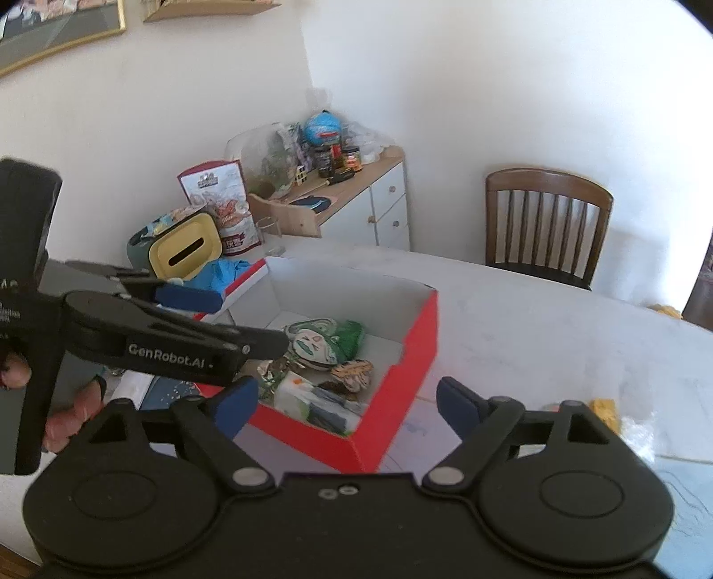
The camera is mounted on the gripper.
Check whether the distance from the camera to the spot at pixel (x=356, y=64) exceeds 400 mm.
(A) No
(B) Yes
B
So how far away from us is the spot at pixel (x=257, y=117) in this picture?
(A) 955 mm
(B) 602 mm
A
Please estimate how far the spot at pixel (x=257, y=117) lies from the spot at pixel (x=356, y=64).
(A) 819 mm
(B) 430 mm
B
